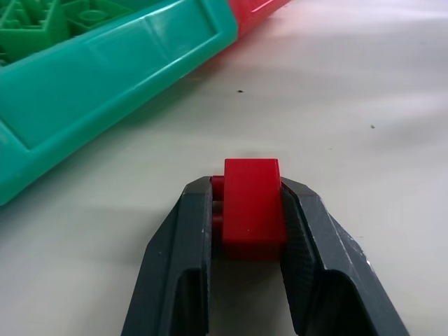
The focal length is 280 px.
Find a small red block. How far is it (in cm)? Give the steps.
Location: (252, 208)
Edges: (222, 208), (282, 208)
Size in the image = 282 - 222 = 60 px
Physical size ≈ 1.7 cm
Depth = focal length * physical size / size in the image = 280 * 1.7 / 60 = 7.9 cm
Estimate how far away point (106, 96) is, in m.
0.10
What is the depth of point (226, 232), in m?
0.08
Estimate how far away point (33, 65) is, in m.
0.09
